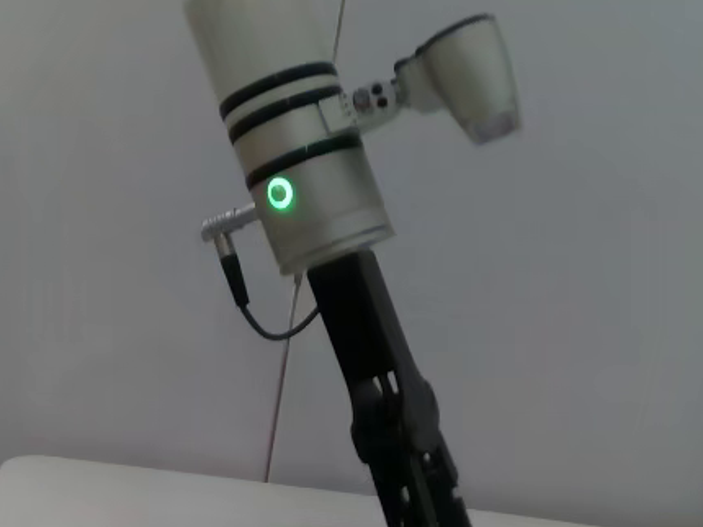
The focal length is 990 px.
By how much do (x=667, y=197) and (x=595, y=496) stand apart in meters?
0.246

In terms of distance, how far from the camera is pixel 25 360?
72.6 centimetres

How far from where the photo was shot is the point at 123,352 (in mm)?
735

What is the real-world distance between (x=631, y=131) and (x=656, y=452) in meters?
0.259

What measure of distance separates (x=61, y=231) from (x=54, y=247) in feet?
0.043

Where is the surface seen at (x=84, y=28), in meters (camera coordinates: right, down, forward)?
(-0.185, -0.162, 0.690)

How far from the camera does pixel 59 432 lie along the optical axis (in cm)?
73.9

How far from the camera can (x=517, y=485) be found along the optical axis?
2.618ft

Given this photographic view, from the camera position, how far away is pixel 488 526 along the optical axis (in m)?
0.754

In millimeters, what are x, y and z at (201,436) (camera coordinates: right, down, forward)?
(-115, 133, 754)

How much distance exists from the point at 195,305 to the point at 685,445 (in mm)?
410

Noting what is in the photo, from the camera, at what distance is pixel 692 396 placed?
80.3cm

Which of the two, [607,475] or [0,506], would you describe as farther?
[607,475]

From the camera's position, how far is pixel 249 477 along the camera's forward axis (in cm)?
76.2

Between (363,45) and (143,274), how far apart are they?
23.1 cm

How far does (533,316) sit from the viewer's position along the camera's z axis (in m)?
0.774

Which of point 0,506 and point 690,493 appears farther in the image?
point 690,493

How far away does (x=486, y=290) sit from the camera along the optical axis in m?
0.764

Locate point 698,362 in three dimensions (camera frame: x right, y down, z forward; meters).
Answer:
(0.275, 0.079, 0.799)

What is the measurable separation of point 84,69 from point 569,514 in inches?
20.09
